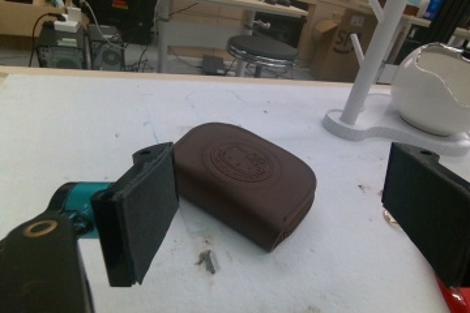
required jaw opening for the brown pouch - 4 inches
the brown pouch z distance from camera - 8 inches
